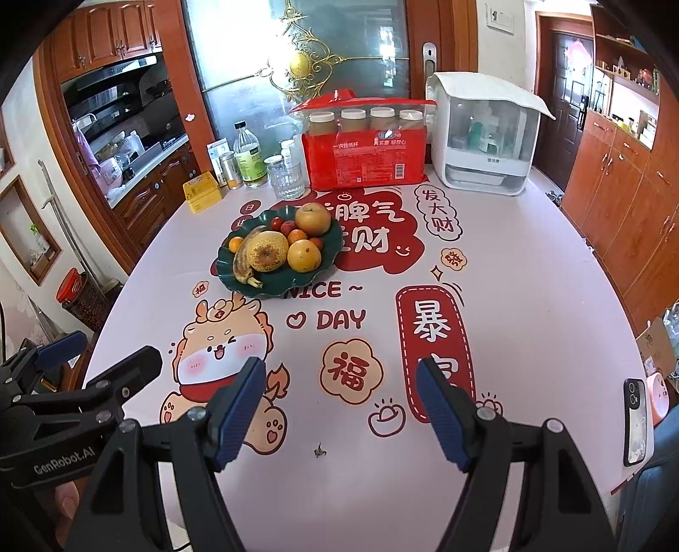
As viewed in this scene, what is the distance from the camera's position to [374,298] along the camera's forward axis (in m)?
0.393

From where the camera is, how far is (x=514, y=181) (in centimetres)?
51.2

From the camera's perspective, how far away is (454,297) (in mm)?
377

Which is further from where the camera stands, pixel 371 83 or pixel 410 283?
pixel 371 83

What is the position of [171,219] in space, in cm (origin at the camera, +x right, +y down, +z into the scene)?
(-51.6, -22.3, 64.7)

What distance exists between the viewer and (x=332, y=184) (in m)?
0.588

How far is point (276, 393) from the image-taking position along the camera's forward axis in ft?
1.022

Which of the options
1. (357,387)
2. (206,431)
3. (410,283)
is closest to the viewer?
(206,431)

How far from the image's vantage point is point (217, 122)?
615mm

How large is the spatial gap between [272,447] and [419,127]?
653mm

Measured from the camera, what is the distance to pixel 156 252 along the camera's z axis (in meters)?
0.552

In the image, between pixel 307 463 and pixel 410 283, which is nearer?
pixel 307 463

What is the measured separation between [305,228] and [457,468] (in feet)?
1.440

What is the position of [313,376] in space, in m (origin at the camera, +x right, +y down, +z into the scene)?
(-0.035, 0.109, 0.324)

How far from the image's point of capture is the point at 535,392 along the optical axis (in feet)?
0.868

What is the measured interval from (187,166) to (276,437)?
6.690ft

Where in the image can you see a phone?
(635,416)

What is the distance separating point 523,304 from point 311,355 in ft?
1.142
